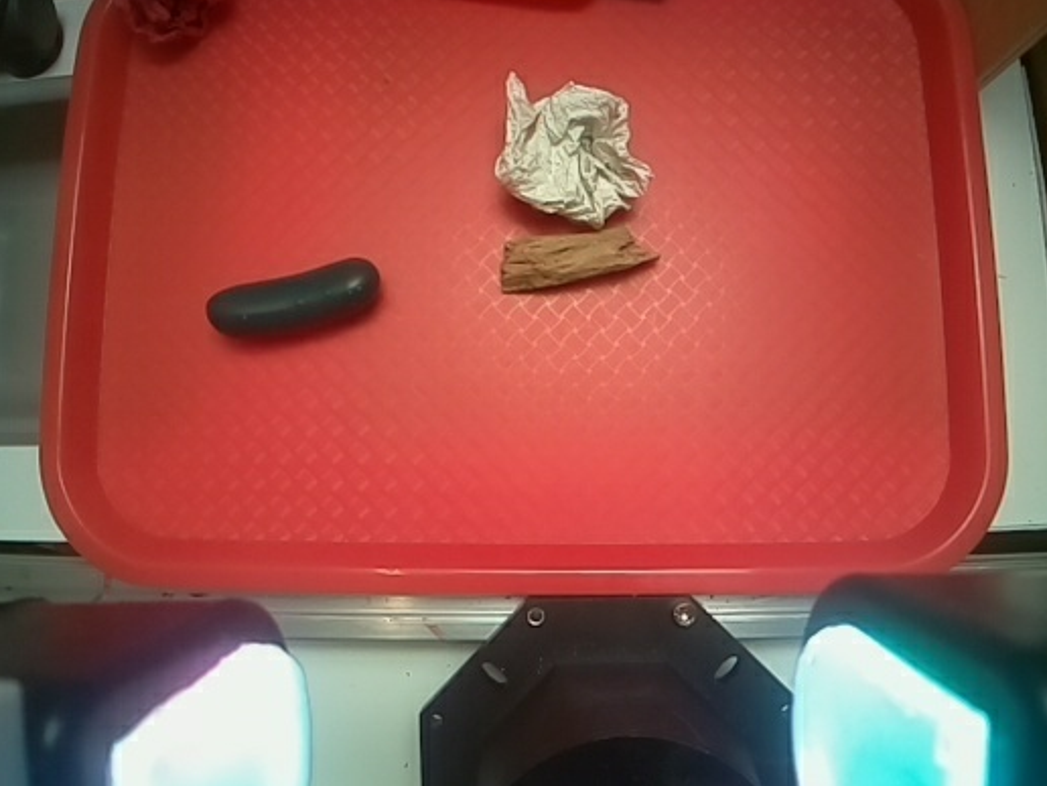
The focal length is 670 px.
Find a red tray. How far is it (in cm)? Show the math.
Position in the image: (520, 486)
Edges: (55, 255), (991, 255)
Apparent span = 991 - 55 = 936 px
True span ~ 41.0 cm
Depth = focal length * true span / apparent span = 670 * 41.0 / 936 = 29.3 cm
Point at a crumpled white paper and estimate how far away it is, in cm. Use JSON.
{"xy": [571, 151], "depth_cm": 27.3}
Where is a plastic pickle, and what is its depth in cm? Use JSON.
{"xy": [293, 297], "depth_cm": 27.6}
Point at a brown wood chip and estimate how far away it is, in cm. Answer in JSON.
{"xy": [577, 263], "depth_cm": 28.0}
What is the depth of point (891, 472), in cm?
28.3
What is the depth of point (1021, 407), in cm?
29.4
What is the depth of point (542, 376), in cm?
28.8
